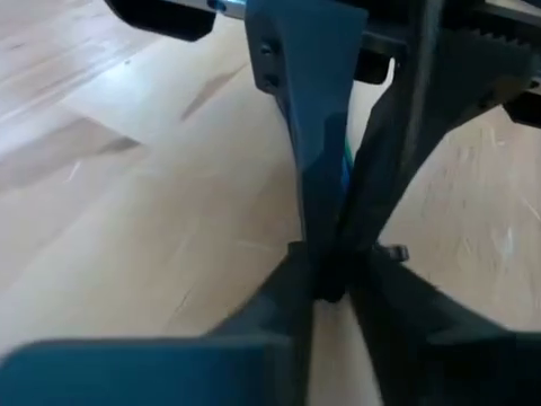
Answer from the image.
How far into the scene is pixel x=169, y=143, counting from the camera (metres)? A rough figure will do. Roughly 0.15 metres.
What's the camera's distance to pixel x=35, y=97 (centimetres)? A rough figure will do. Looks like 15 centimetres.
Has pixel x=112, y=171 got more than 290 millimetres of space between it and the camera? No.
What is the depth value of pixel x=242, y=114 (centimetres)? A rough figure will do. Looks like 16 centimetres.
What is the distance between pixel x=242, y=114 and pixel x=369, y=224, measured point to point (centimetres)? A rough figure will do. It's about 9 centimetres.
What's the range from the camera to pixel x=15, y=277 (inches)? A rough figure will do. Roughly 4 inches from the viewpoint.
